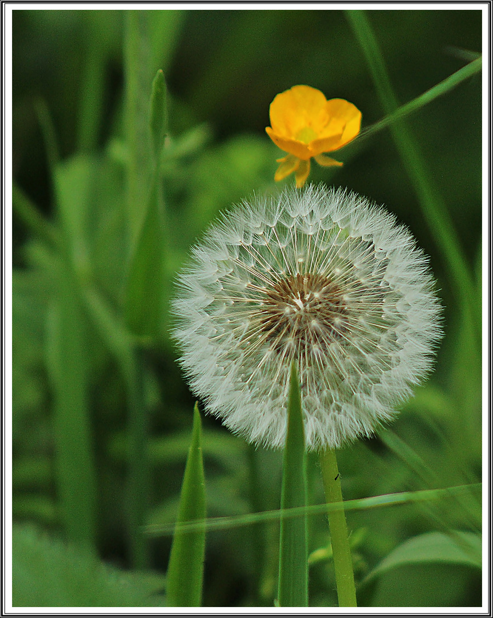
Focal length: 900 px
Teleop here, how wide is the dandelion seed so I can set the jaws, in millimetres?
48 mm

